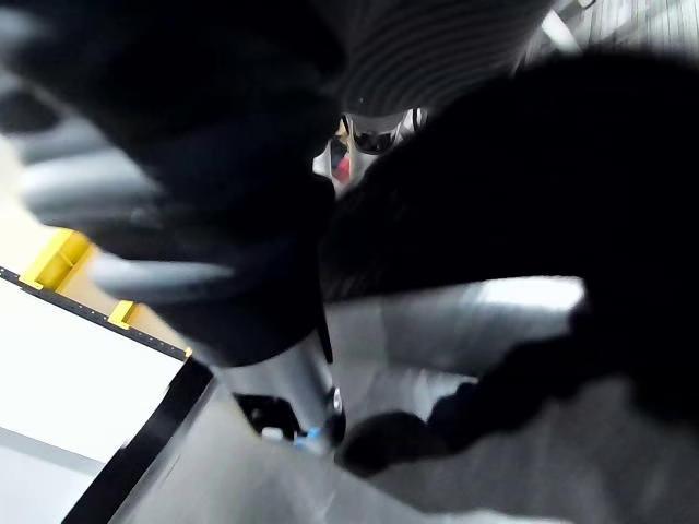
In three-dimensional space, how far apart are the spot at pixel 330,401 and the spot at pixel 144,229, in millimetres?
59 millimetres.
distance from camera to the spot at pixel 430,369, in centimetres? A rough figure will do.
12 centimetres.
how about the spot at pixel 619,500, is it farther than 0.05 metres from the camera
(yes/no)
Yes.
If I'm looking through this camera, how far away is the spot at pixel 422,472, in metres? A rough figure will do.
0.11 metres.
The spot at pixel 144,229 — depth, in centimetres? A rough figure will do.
5 centimetres.
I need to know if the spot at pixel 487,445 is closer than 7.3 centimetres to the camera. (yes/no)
No.
